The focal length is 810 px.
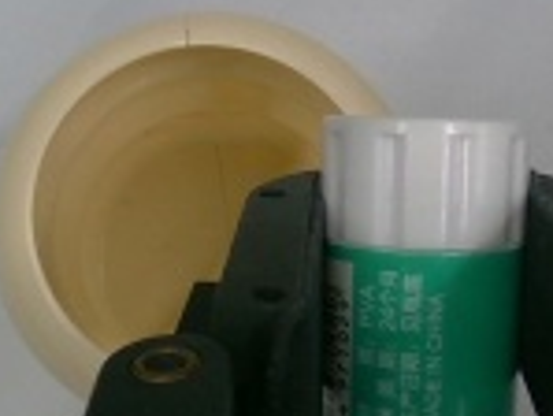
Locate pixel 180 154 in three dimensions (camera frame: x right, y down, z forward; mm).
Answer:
(-25, -14, 215)

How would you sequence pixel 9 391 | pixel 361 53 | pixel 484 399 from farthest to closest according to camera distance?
1. pixel 361 53
2. pixel 9 391
3. pixel 484 399

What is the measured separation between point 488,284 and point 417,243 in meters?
0.010

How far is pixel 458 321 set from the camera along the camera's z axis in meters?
0.096

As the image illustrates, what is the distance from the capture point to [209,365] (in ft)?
0.244

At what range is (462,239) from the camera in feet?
0.313

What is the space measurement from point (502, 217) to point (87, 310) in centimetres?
11.9

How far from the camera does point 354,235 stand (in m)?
0.099

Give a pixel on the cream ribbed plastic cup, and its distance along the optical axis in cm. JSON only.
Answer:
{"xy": [139, 209], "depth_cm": 21.3}

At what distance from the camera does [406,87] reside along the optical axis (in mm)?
295

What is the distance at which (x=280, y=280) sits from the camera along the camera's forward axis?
8.6 centimetres

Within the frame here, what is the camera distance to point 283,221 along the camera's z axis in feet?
0.322

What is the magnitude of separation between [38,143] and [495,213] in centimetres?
12.4

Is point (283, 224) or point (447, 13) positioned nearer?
point (283, 224)

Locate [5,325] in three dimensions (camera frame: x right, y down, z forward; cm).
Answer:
(-9.0, 3.9, 27.9)

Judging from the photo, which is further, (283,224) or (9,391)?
(9,391)

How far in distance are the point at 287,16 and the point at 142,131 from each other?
110 millimetres

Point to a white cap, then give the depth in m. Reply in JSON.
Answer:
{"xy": [424, 183], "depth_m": 0.095}

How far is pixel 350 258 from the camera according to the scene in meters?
0.099
